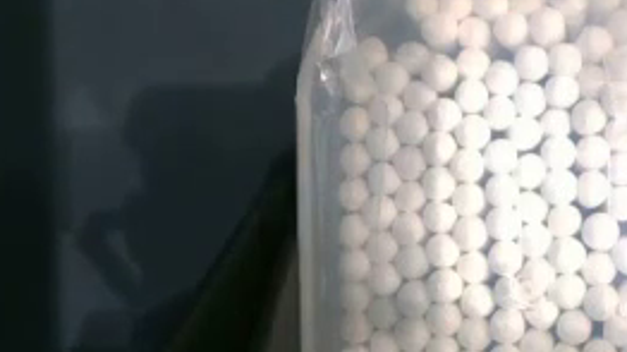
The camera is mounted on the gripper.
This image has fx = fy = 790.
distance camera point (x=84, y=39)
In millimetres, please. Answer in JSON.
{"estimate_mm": 200}
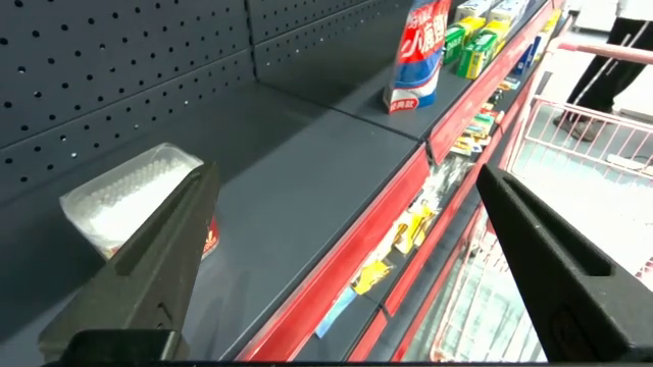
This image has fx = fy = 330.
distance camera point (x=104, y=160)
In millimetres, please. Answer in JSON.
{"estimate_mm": 406}
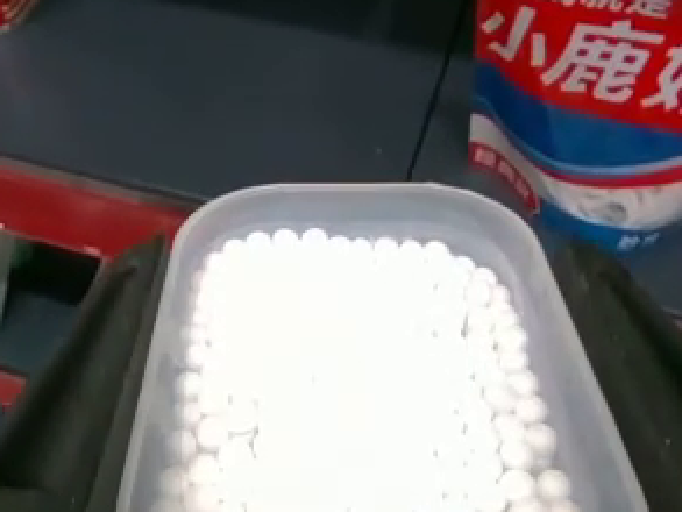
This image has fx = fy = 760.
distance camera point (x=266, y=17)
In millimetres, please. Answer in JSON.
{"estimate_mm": 433}
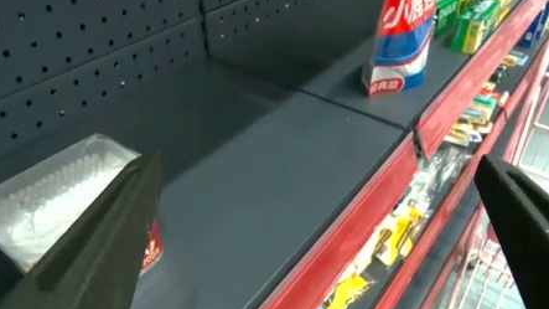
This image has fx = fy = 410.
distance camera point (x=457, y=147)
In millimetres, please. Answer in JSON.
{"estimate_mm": 1034}
